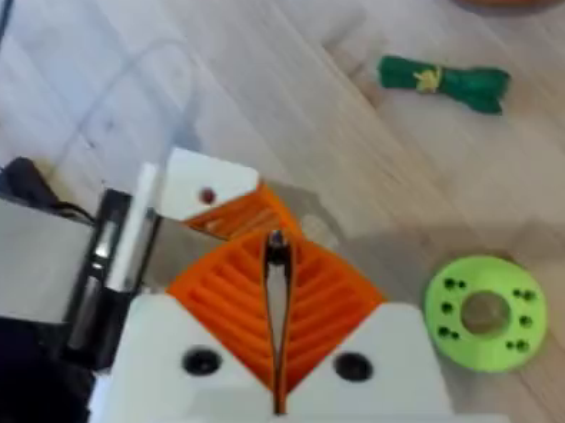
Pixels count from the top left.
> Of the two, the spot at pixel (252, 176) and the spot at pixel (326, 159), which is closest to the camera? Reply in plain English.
The spot at pixel (252, 176) is in front.
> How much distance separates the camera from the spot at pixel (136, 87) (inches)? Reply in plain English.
Somewhere near 19.3 in.
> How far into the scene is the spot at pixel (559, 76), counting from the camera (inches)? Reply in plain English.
16.6 in, roughly.
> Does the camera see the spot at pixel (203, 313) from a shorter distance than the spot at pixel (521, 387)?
Yes
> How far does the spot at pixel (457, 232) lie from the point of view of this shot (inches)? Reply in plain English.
The spot at pixel (457, 232) sits about 17.1 in away.
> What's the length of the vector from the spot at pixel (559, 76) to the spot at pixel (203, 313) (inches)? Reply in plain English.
Around 15.6 in, point to point.
